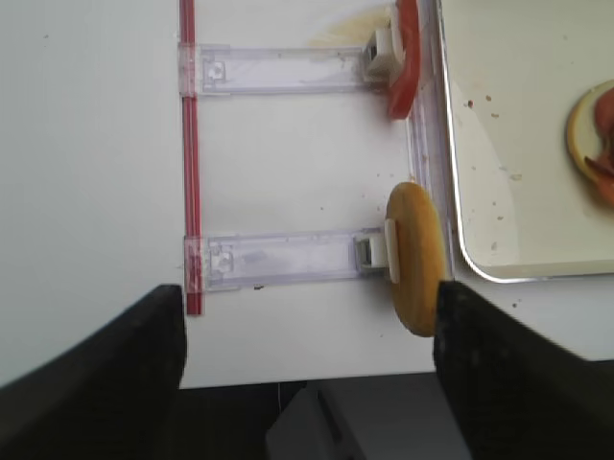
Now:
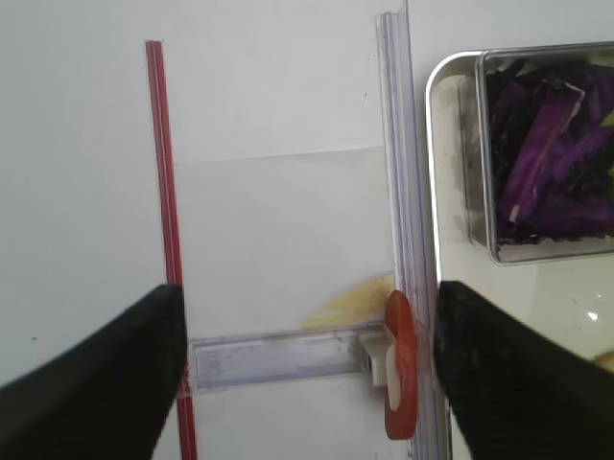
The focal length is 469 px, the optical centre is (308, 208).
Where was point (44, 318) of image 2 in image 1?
[58, 17]
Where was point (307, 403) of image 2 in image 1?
[310, 119]
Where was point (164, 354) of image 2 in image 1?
on the gripper
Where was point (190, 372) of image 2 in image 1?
[196, 79]
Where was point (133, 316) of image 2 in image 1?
on the gripper
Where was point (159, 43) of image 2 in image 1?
out of view
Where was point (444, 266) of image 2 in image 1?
out of view
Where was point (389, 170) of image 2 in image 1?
out of view
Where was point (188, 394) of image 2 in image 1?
[193, 100]
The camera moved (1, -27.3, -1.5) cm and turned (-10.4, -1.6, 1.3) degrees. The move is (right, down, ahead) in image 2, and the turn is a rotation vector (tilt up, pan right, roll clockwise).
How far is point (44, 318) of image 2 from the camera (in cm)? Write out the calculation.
In image 1: (58, 17)
Lens distortion: small
Corrected for the turn = (58, 17) rotated by (10.4, 1.6, -1.3) degrees = (46, -81)
Disparity in y = -81 - 318 = -399 px
Pixels from centre = -81 - 208 = -289 px
Depth = (focal length × move down - pixels from centre × move ahead) / disparity = (469 × (-27.3) - (-289) × (-1.5)) / (-399) = (-12803.7 - 433.5) / (-399) = -13237.2 / (-399) = 33.2 cm
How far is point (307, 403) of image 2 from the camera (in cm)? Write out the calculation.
In image 1: (310, 119)
Lens distortion: small
Corrected for the turn = (310, 119) rotated by (10.4, 1.6, -1.3) degrees = (320, 26)
Disparity in y = 26 - 403 = -377 px
Pixels from centre = 26 - 208 = -182 px
Depth = (focal length × move down - pixels from centre × move ahead) / disparity = (469 × (-27.3) - (-182) × (-1.5)) / (-377) = (-12803.7 - 273) / (-377) = -13076.7 / (-377) = 34.7 cm
